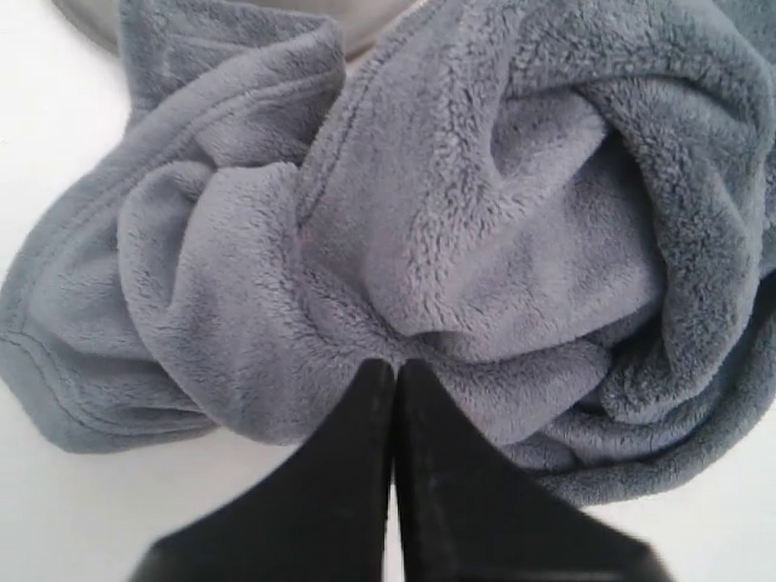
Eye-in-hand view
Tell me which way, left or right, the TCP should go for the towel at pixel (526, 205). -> Right, judging by the image.
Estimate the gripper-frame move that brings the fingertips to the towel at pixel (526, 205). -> You'd move 33 mm right, 37 mm up and 40 mm forward.
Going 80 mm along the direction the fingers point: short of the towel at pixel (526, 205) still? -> No.
